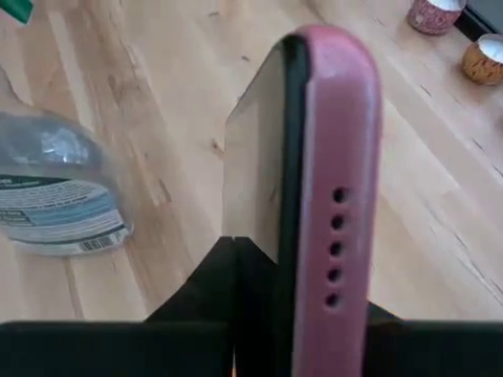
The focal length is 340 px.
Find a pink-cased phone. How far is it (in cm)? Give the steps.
Location: (343, 103)
Endpoints: (301, 201), (374, 202)
Span in pixels = √((374 − 301)² + (202 − 201)²) = 73 px
True span ≈ 1.0 cm
Distance = focal length × true span ÷ span in pixels = 340 × 1.0 ÷ 73 = 4.7 cm
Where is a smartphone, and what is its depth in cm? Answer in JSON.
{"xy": [303, 125], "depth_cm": 4.7}
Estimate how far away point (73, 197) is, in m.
0.216
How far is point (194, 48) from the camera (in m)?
0.439
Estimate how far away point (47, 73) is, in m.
0.408
